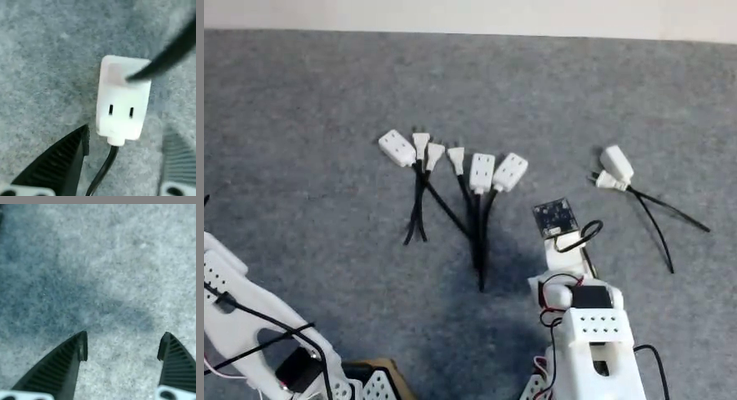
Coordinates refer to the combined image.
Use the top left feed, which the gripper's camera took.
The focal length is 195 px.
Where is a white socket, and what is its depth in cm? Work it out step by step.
Location: (121, 108)
Opposite edges: (97, 98), (147, 104)
Size in the image = √((147 - 97)² + (104 - 98)²) = 50 px
Real size ≈ 3.1 cm
Depth = focal length · real size / size in the image = 195 · 3.1 / 50 = 12.1 cm
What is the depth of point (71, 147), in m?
0.111
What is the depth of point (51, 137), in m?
0.169
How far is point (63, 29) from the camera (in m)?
0.150
